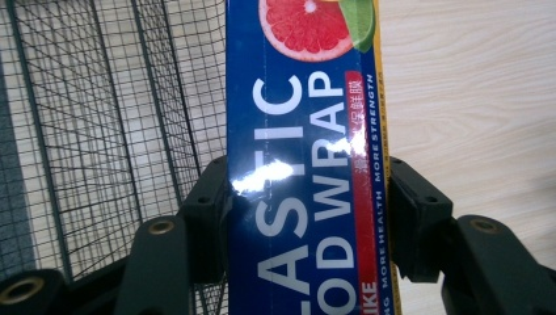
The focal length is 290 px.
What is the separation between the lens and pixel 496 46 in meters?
0.398

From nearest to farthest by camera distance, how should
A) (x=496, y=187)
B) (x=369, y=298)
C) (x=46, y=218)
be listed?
(x=369, y=298) → (x=46, y=218) → (x=496, y=187)

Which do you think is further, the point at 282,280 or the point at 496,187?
the point at 496,187

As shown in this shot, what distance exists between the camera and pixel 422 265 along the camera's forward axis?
0.070 m

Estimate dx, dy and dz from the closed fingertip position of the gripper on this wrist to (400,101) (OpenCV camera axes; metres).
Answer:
(0.151, -0.081, 0.260)

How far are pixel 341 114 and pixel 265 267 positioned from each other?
1.69 inches

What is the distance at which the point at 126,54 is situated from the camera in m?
0.324

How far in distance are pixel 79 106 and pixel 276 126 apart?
33.3 centimetres

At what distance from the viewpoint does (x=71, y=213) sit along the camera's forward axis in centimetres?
31.1

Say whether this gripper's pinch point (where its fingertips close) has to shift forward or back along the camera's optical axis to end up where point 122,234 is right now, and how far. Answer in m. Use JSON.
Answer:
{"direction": "forward", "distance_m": 0.205}

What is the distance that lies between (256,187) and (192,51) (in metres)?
0.309

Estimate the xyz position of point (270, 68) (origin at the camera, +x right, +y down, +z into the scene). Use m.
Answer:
(-0.002, -0.023, 0.075)

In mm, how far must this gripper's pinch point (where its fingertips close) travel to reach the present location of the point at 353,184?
43

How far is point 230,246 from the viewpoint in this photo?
0.071 m

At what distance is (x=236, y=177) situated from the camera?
0.073 meters

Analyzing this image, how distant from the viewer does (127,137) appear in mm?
320

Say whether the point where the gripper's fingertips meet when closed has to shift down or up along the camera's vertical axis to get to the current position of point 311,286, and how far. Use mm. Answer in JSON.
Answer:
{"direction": "down", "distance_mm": 24}

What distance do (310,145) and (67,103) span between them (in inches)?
13.72

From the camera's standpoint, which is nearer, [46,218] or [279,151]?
[279,151]

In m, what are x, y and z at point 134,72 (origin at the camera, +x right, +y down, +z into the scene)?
(-0.165, -0.097, 0.324)

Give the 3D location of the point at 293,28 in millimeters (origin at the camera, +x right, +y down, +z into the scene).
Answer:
(4, -35, 76)

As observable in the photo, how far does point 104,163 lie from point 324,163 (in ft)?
1.054

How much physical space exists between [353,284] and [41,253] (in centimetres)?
36.8

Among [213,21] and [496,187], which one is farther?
[496,187]

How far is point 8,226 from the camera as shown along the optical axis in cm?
28.3

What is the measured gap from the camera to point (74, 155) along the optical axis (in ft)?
1.032

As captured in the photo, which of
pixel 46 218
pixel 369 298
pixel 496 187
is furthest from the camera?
pixel 496 187
